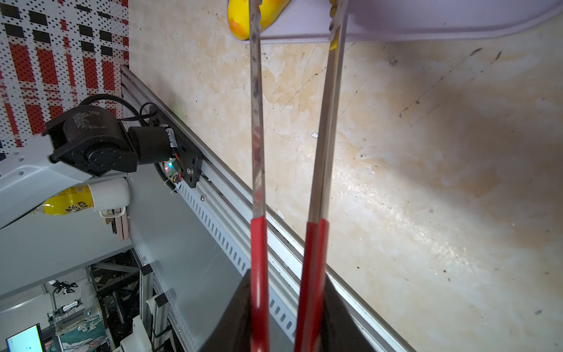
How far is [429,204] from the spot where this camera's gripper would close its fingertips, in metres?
0.123

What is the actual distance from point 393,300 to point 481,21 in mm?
198

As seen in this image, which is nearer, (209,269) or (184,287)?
(209,269)

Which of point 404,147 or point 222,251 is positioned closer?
point 404,147

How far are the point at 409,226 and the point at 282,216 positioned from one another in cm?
13.4

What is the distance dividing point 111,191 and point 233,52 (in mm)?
608

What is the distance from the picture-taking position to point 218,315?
38.9cm

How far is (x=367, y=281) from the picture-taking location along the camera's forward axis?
7.34 inches

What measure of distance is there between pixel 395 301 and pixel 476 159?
0.414 feet

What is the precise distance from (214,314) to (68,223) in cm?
64.3

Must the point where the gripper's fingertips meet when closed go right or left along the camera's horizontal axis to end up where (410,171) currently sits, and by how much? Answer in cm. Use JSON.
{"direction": "right", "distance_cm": 9.7}

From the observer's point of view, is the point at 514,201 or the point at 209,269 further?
the point at 209,269

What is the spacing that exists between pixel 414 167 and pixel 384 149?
2.4 centimetres

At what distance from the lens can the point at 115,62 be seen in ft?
1.649

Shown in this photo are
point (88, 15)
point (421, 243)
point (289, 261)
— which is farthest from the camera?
point (88, 15)

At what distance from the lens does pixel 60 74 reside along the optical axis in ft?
1.471

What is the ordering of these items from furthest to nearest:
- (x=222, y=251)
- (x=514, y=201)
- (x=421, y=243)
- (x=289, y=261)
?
(x=222, y=251) → (x=289, y=261) → (x=421, y=243) → (x=514, y=201)

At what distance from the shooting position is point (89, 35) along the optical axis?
44.8 centimetres

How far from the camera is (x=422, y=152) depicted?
143 millimetres

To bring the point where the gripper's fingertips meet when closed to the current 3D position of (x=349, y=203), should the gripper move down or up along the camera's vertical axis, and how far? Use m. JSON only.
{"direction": "up", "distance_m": 0.023}

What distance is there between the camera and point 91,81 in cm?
49.0

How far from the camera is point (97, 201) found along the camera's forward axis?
56.8 cm

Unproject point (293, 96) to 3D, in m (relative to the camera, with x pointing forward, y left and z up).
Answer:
(0.204, -0.008, 0.073)

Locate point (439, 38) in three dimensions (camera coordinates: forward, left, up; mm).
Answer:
(126, -99, 80)

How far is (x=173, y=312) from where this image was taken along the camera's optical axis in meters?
0.562

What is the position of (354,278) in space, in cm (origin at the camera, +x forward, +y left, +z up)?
(19.4, -6.8, -9.8)

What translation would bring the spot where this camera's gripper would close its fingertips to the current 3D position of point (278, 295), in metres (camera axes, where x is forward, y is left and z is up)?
(0.170, 0.008, -0.104)
